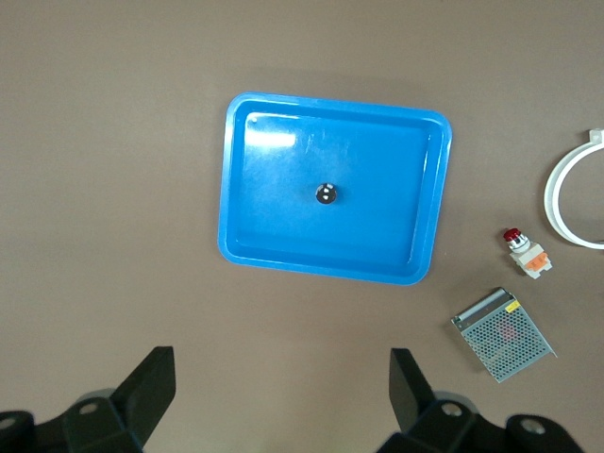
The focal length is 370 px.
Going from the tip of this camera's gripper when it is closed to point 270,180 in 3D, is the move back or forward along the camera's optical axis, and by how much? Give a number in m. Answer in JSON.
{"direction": "forward", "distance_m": 0.422}

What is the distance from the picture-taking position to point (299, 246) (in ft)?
1.97

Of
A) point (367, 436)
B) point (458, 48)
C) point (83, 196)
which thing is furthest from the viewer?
point (367, 436)

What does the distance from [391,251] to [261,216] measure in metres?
0.22

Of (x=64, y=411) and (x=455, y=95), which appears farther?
(x=64, y=411)

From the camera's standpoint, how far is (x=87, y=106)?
58.5 centimetres

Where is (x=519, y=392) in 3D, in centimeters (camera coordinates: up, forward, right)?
(-27.7, 62.2, 36.8)

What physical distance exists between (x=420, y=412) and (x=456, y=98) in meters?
0.54

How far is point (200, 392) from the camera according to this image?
66.2 cm

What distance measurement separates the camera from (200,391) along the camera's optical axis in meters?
0.66

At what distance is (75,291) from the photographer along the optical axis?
64.2 cm

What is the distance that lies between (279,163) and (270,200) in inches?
2.39

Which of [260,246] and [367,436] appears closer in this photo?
[260,246]

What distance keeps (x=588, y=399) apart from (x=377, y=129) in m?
0.58

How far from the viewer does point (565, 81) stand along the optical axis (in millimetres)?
534

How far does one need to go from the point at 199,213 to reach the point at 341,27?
0.36 meters

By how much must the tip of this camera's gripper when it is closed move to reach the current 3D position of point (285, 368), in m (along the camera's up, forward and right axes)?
(-0.181, 0.478, -0.024)

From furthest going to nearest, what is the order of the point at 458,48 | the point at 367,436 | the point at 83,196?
1. the point at 367,436
2. the point at 83,196
3. the point at 458,48

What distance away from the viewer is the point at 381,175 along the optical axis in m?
0.57

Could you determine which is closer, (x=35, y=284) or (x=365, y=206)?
(x=365, y=206)

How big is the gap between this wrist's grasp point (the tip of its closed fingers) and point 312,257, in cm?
43.4

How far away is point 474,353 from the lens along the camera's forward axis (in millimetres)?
615

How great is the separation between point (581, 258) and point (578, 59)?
299 millimetres

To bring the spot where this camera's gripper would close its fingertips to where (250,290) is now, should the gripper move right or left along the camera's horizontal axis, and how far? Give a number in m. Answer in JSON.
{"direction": "left", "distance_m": 0.082}

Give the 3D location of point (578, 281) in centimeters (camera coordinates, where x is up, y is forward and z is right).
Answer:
(-8.2, 58.3, 44.0)

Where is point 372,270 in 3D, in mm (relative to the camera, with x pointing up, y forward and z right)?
(-63, 583, 107)

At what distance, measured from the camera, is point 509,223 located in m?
0.57
